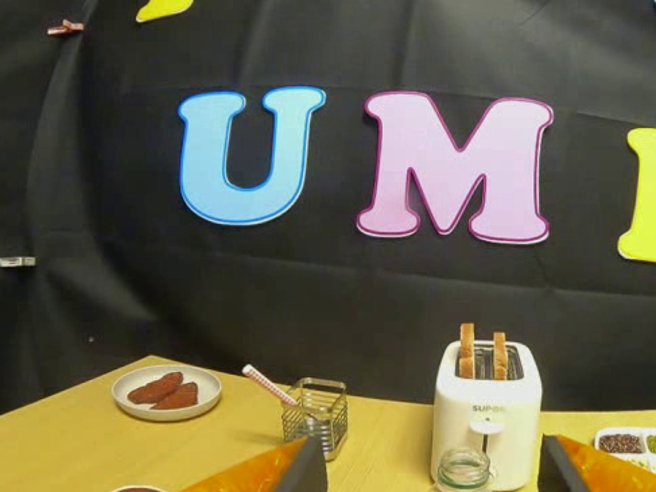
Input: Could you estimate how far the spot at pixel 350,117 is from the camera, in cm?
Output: 78.1cm
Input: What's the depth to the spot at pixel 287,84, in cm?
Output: 81.5cm
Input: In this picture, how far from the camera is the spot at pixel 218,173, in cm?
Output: 85.4cm
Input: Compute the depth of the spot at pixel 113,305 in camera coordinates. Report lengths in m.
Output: 0.973m
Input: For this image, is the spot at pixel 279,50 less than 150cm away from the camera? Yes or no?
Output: Yes
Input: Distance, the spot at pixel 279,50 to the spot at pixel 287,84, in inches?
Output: 3.7in
